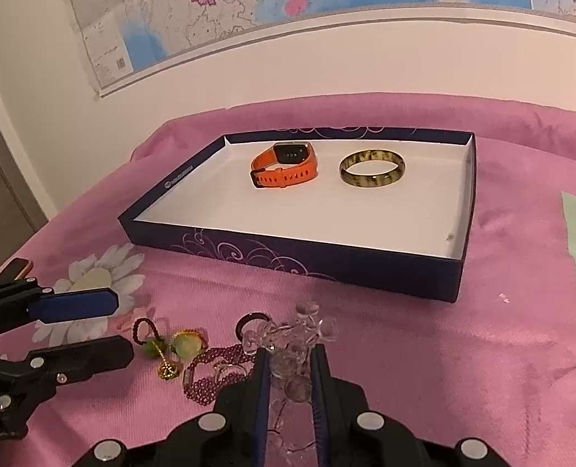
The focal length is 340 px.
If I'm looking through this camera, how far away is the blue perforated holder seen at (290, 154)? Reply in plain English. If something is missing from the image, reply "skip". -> skip
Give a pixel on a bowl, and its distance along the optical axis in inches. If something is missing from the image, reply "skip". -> skip
For this image, determine the depth of the surface at (172, 104). Reply in plain English. -> Looks like 22.3in.
Taking depth into account, what's the distance between the pink flowered cloth seen at (535, 335) and the surface at (451, 96)? Reply in plain English. If something is missing from the image, reply "skip". -> roughly 11.8in
Tell me the distance from the camera to the surface at (559, 298). Reply in plain English. -> Approximately 5.9in.
How far is the dark blue box lid seen at (286, 255) from me, looking through this camera? Reply in plain English. If something is missing from the image, reply "skip". -> I'd say 8.5in.
